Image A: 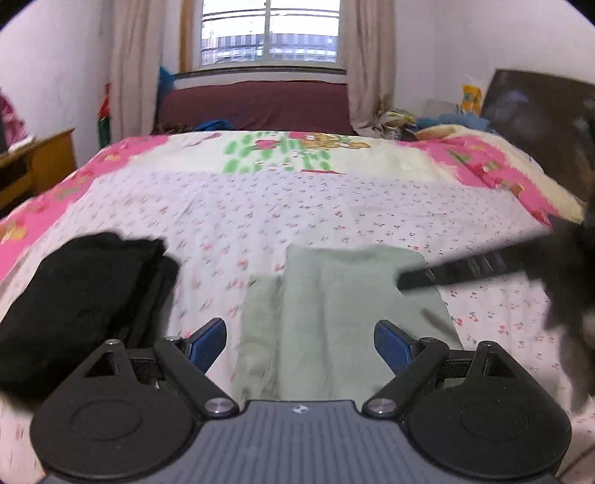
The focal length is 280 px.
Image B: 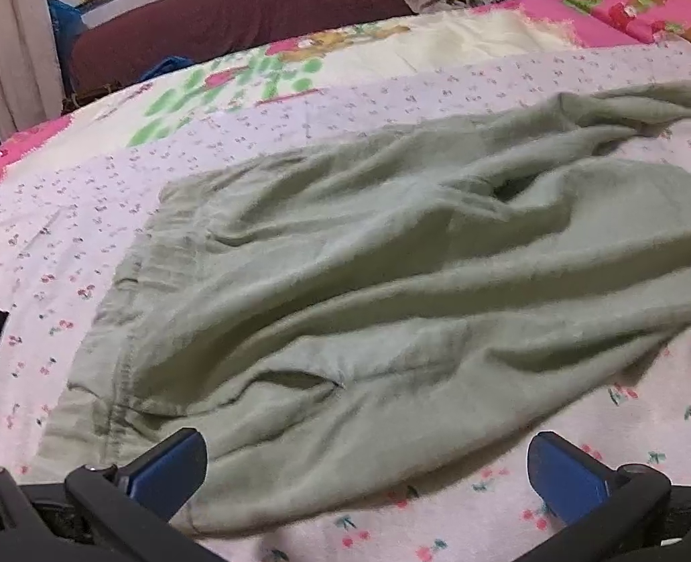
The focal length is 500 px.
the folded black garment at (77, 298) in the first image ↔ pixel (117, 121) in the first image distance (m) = 2.350
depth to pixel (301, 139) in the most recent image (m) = 0.492
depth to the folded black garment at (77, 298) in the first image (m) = 0.178
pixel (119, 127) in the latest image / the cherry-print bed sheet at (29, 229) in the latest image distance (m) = 0.401
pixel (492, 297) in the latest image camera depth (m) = 0.229
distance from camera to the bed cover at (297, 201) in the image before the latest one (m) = 0.516
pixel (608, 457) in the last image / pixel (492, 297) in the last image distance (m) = 0.094
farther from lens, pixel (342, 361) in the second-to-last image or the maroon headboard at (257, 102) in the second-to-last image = maroon headboard at (257, 102) in the second-to-last image
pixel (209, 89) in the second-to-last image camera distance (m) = 1.840
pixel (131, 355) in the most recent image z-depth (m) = 0.213
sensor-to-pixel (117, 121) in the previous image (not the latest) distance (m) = 1.732
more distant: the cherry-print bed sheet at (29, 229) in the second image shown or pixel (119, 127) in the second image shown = pixel (119, 127) in the second image shown
